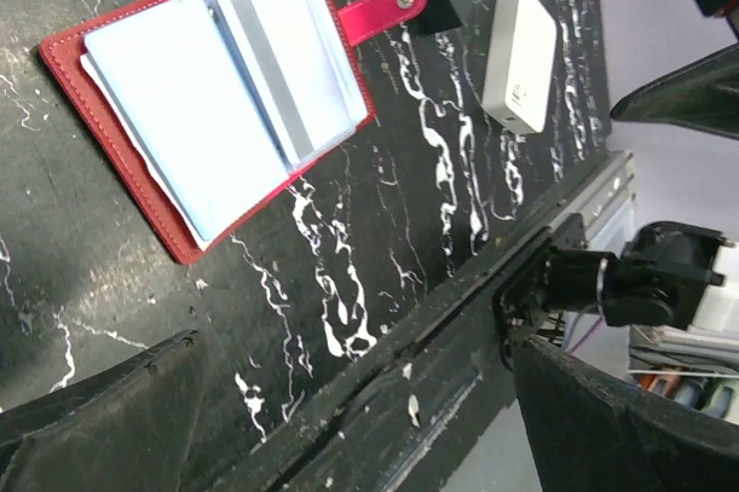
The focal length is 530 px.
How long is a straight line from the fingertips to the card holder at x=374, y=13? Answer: The fingertips are 236 mm from the card holder at x=374, y=13.
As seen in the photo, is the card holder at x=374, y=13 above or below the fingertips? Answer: In the photo, the card holder at x=374, y=13 is above the fingertips.
